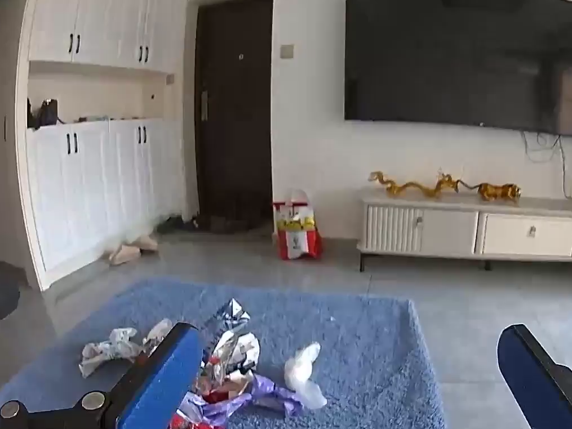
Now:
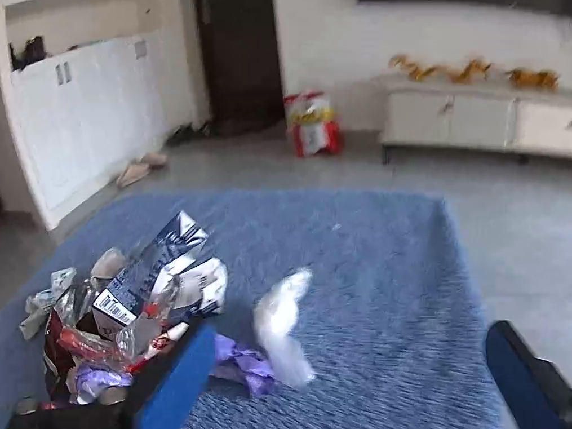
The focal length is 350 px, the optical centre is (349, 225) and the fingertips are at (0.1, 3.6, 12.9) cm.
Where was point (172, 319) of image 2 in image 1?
[229, 368]
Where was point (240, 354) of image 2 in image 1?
[279, 390]
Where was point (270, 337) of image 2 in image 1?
[297, 382]
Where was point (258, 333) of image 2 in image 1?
[289, 379]
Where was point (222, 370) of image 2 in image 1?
[266, 400]
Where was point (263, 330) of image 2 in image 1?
[292, 377]
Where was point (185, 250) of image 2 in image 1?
[236, 325]
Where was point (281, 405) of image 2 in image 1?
[304, 421]
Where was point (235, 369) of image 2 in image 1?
[276, 399]
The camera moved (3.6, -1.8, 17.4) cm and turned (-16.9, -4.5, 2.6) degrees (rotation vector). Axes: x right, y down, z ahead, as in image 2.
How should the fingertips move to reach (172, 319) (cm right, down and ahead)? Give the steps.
Same point in image 1: (229, 368)
Lens distortion: significant, but it mostly cancels in the depth
Without the rotation = (229, 368) rotated by (16.9, 4.5, -2.6) degrees = (270, 260)
Disparity in x = 270 − 172 = 98 px
Pixels from centre = 270 − 349 = -79 px
Depth = (focal length × move right − pixels from centre × move ahead) ÷ disparity = (350 × 3.6 − (-79) × 17.4) ÷ 98 = (1260 − (-1374.6)) ÷ 98 = 2634.6 ÷ 98 = 26.9 cm
Right of the camera ≈ -15.5 cm
Down from the camera ≈ 8.2 cm
From the fingertips = (right, down, depth) − fingertips = (-15.5, 8.2, 26.9) − (0.1, 3.6, 12.9) = (-15.6, 4.6, 14.0) cm
Between the fingers? no
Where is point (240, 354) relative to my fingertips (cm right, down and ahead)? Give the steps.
Same point in image 1: (279, 390)
Lens distortion: significant, but it mostly cancels in the depth
Without the rotation = (279, 390) rotated by (16.9, 4.5, -2.6) degrees = (317, 277)
Disparity in x = 317 − 240 = 77 px
Pixels from centre = 317 − 349 = -32 px
Depth = (focal length × move right − pixels from centre × move ahead) ÷ disparity = (350 × 3.6 − (-32) × 17.4) ÷ 77 = (1260 − (-556.8)) ÷ 77 = 1816.8 ÷ 77 = 23.6 cm
Right of the camera ≈ -8.0 cm
Down from the camera ≈ 9.5 cm
From the fingertips = (right, down, depth) − fingertips = (-8.0, 9.5, 23.6) − (0.1, 3.6, 12.9) = (-8.1, 5.9, 10.7) cm
Between the fingers? no
